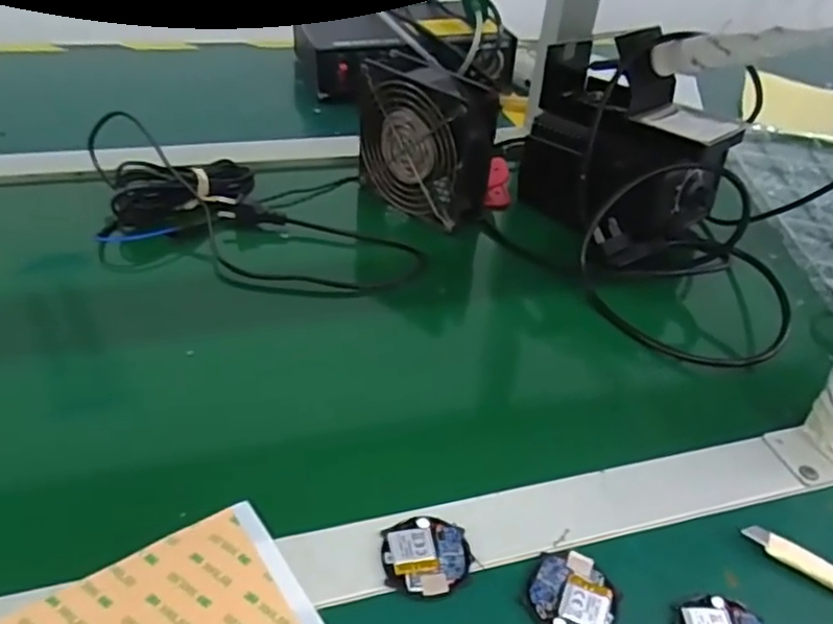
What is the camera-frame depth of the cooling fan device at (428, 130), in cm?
59.5
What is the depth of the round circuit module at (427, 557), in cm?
33.7
